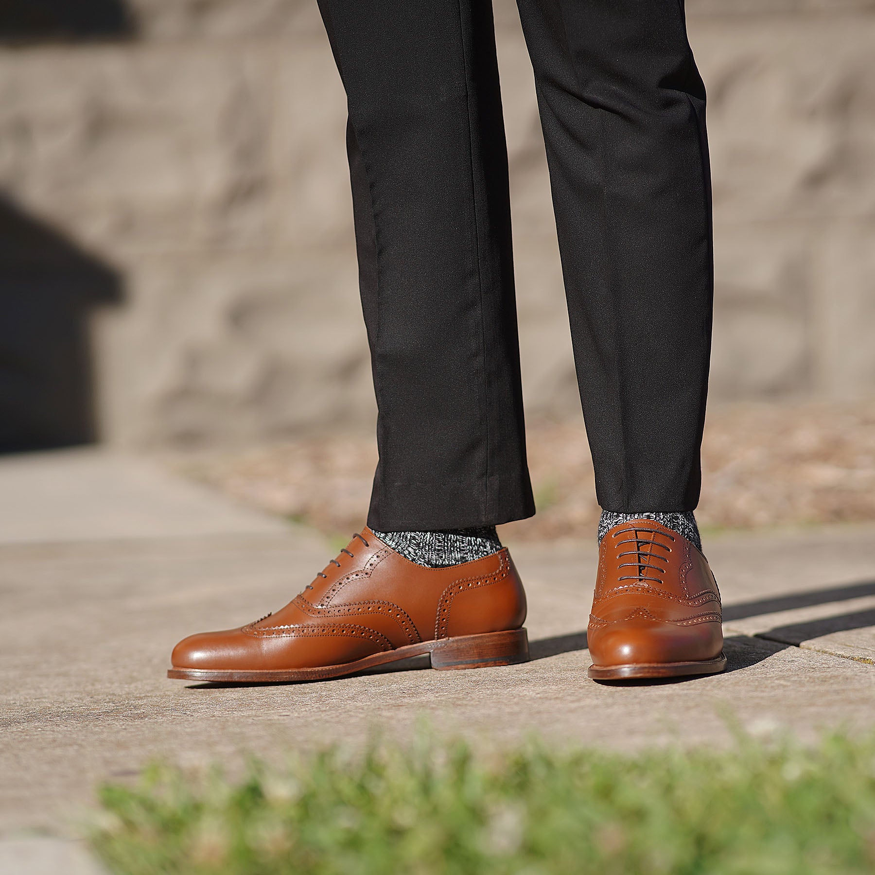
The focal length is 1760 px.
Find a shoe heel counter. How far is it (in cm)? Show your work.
Pixel: (483, 602)
Opposite edges: (435, 628), (521, 581)
Size in pixels = sqrt((521 - 435)^2 + (628 - 581)^2) = 98 px
True size: about 8.0 cm
Depth = focal length * true size / size in pixels = 1760 * 8.0 / 98 = 143.7 cm
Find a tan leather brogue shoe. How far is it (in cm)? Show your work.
Pixel: (372, 622)
Opposite edges: (172, 656), (524, 596)
Size in pixels = sqrt((524 - 172)^2 + (656 - 596)^2) = 357 px
True size: about 28.8 cm
Depth = focal length * true size / size in pixels = 1760 * 28.8 / 357 = 142.0 cm
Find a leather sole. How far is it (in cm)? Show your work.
Pixel: (437, 650)
Opposite edges: (170, 676), (527, 645)
Size in pixels = sqrt((527 - 170)^2 + (676 - 645)^2) = 358 px
True size: about 29.0 cm
Depth = focal length * true size / size in pixels = 1760 * 29.0 / 358 = 142.6 cm
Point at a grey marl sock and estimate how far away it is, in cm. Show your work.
Pixel: (443, 545)
Opposite edges: (380, 540), (500, 544)
Size in pixels = sqrt((500 - 380)^2 + (544 - 540)^2) = 120 px
True size: about 9.8 cm
Depth = focal length * true size / size in pixels = 1760 * 9.8 / 120 = 143.7 cm
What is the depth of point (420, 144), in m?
1.394
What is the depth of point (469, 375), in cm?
140.8
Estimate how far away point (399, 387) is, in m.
1.417
